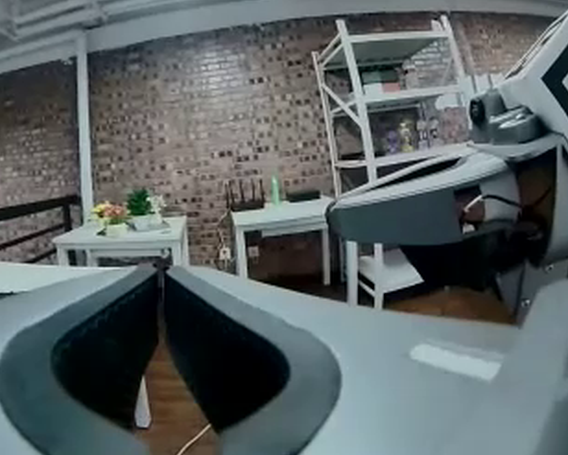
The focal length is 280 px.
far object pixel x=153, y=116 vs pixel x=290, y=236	Pixel x=290, y=236
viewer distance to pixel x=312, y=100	2.33m
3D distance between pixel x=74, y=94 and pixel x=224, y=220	1.81m
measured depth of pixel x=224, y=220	2.37m
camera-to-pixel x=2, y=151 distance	1.73m
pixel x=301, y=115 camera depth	2.33m
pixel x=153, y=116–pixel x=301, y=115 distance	1.28m
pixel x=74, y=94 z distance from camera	1.81m
